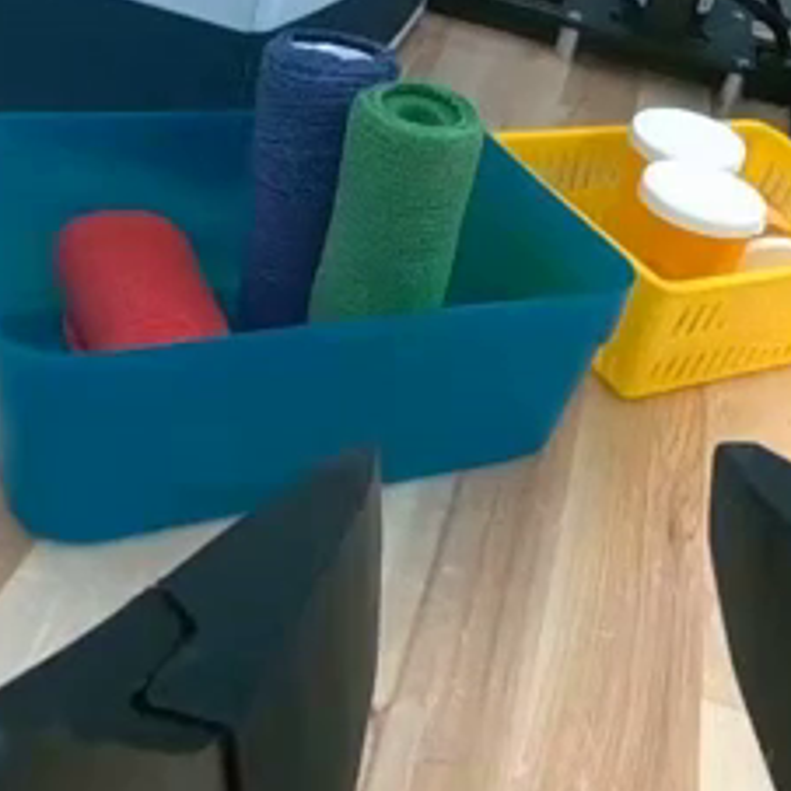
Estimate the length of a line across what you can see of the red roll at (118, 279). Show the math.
Real span ≈ 4.0 cm
Opposite edges: (62, 287), (197, 269)
Apparent span = √((197 - 62)² + (287 - 269)²) = 136 px
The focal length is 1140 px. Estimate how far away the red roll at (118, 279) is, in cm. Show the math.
Depth = focal length × real span / apparent span = 1140 × 4.0 / 136 = 33.5 cm
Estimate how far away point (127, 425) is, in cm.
27.3
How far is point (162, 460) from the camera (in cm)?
28.6
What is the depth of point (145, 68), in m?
0.393
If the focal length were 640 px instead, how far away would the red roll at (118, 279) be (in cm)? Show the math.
Depth = focal length × real span / apparent span = 640 × 4.0 / 136 = 18.8 cm
